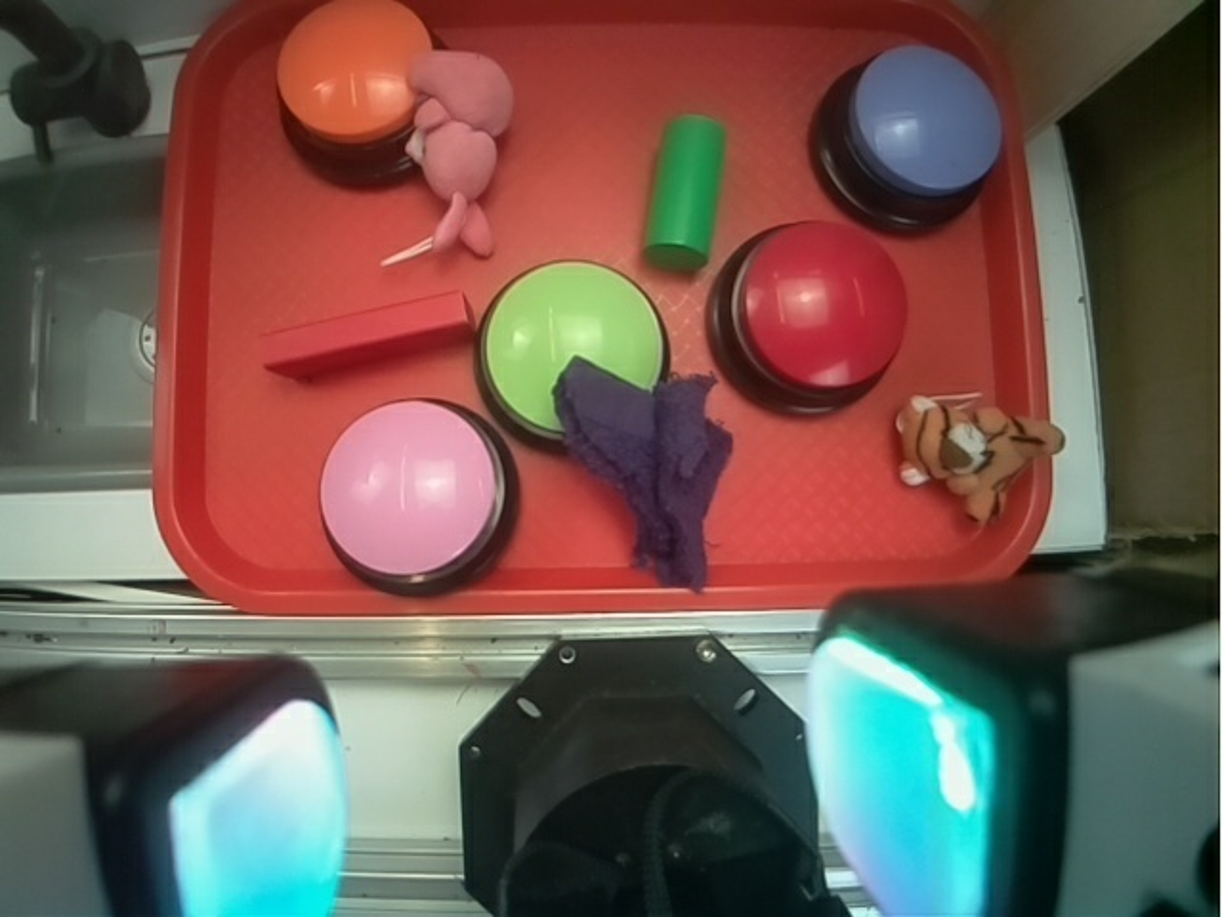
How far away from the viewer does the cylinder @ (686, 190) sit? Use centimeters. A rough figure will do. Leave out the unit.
27
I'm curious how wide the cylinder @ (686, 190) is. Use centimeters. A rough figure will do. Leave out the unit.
3
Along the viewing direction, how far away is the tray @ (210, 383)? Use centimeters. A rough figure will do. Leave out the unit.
29
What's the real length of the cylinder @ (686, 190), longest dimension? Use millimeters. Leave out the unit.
67
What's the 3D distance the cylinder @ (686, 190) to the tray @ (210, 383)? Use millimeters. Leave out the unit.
235
